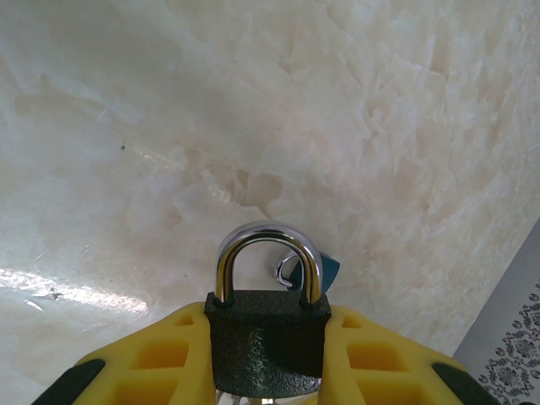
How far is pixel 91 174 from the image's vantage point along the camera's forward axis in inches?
6.20

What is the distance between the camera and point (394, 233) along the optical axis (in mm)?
332

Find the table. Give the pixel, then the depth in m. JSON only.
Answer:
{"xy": [84, 294], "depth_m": 0.176}

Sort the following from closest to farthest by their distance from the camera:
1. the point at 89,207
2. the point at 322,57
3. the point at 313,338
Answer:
the point at 313,338, the point at 89,207, the point at 322,57

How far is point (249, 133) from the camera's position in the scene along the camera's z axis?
19.8 centimetres

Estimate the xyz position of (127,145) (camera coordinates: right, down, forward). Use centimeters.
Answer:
(-6.7, -2.9, 16.2)

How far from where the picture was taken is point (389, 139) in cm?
27.5

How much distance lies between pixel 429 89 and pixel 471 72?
0.217ft

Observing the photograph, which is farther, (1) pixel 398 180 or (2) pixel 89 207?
(1) pixel 398 180

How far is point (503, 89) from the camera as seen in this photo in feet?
1.16

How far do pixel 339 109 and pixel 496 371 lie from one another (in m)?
0.64

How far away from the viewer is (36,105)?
0.14 meters

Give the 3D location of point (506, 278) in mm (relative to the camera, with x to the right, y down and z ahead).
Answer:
(472, 143, 640)

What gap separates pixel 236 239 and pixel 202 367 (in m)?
0.03

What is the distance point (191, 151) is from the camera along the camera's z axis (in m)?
0.18

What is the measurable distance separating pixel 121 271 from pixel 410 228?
0.28 m

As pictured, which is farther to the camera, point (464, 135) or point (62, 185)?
point (464, 135)

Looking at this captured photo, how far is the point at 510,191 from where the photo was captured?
47.2 cm
